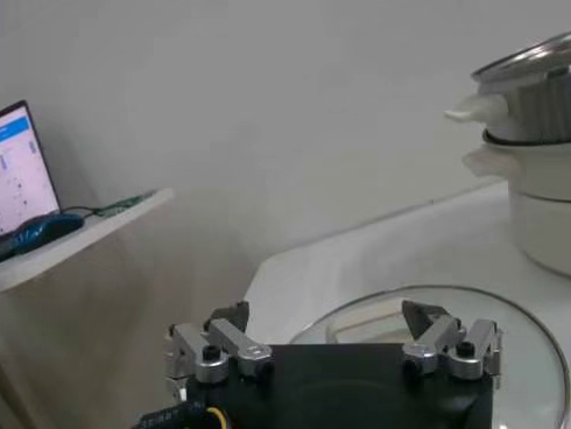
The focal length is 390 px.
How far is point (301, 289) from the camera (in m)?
0.587
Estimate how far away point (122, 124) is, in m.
0.774
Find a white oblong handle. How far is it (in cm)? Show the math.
Position in the image: (483, 108)
Opposite edges: (452, 108), (508, 108)
Size in the image = 508 − 452 = 56 px
Physical size ≈ 5.5 cm
Depth = focal length × physical size ÷ size in the image = 390 × 5.5 ÷ 56 = 38.3 cm
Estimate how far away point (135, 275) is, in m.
0.881
